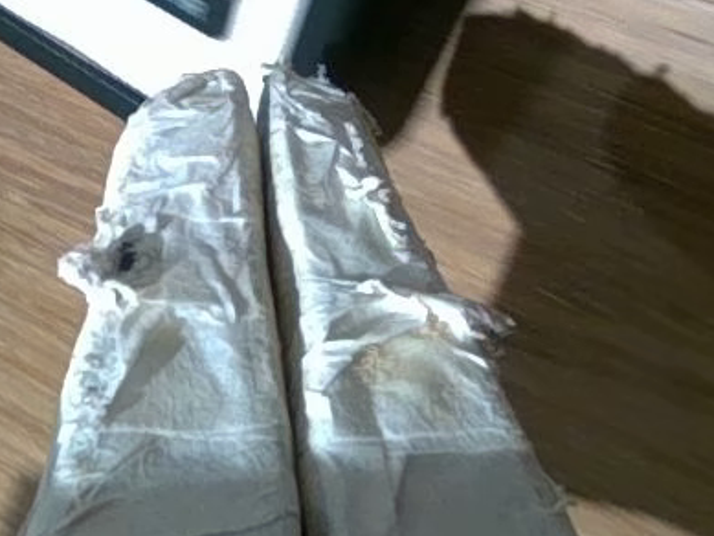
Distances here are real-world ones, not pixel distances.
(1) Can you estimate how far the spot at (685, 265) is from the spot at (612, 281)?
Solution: 1.0 centimeters
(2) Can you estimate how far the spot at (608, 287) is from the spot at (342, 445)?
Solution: 9.9 centimeters
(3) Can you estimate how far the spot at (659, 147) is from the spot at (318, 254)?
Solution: 8.1 centimeters
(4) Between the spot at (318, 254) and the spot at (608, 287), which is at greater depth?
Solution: the spot at (608, 287)
